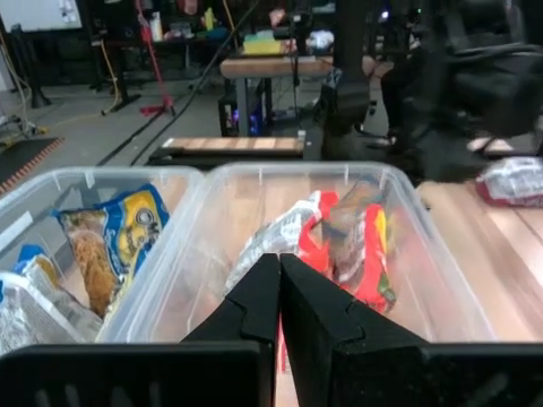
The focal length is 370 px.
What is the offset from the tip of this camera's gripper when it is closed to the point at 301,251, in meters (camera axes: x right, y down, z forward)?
(0.023, 0.021, 0.202)

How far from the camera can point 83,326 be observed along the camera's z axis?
0.318 m

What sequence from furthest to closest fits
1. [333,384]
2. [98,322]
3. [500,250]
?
[500,250]
[98,322]
[333,384]

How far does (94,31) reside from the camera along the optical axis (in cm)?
418.0

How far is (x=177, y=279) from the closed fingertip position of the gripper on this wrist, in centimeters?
15.1

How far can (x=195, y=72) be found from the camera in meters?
4.538

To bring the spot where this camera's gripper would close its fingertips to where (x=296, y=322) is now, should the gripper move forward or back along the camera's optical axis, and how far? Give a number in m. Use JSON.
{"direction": "back", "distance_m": 0.029}

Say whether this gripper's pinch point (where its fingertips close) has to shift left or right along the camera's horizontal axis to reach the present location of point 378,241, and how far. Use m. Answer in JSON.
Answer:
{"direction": "right", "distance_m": 0.094}

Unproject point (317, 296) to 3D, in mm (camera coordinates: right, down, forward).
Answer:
(9, 19, 77)

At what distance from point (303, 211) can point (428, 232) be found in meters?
0.104

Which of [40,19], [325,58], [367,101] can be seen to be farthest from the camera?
[40,19]

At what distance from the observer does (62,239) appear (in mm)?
402

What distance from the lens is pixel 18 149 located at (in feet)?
10.979

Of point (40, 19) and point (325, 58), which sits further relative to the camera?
point (40, 19)

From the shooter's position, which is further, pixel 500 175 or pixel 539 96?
pixel 500 175

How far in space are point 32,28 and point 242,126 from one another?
158.53 inches

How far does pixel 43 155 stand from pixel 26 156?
7.23 inches

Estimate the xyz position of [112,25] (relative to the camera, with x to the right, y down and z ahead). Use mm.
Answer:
(-1869, -2097, 4148)

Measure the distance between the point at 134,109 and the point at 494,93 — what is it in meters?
4.568

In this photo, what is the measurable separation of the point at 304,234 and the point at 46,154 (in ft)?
11.703

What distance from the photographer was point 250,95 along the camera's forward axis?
2.246m

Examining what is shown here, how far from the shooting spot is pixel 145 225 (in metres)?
0.383

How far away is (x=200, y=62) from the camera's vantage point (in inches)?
176.51

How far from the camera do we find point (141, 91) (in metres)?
4.706

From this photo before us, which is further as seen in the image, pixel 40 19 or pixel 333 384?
pixel 40 19

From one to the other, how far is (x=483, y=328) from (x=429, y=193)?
490 millimetres

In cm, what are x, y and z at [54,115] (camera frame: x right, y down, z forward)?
(-262.0, -106.2, 421.1)
